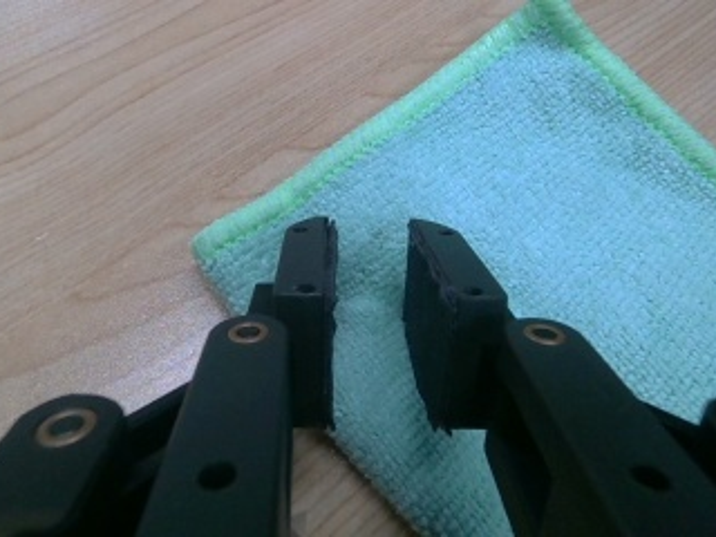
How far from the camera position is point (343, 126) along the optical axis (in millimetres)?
132

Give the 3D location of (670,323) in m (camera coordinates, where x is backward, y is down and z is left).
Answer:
(-0.107, 0.012, -0.067)

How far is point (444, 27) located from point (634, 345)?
108 millimetres

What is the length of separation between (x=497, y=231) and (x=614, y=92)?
63 mm

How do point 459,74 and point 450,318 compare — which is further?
point 459,74

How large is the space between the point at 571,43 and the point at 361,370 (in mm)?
118

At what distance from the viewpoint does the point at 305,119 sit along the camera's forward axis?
13.1cm

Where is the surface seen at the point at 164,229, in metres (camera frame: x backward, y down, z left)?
(-0.113, -0.009, 0.046)

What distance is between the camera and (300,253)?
87mm

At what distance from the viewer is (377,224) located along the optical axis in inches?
4.26

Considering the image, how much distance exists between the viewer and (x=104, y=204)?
114mm

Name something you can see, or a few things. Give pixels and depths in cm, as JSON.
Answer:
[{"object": "cloth", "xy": [582, 189], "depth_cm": 12.1}]

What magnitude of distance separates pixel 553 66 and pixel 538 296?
0.245 feet

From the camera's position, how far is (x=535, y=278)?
108 mm

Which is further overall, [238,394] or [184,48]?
[184,48]

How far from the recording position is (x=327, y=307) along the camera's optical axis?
78 mm

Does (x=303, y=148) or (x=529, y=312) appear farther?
(x=303, y=148)

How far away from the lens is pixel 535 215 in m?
0.115
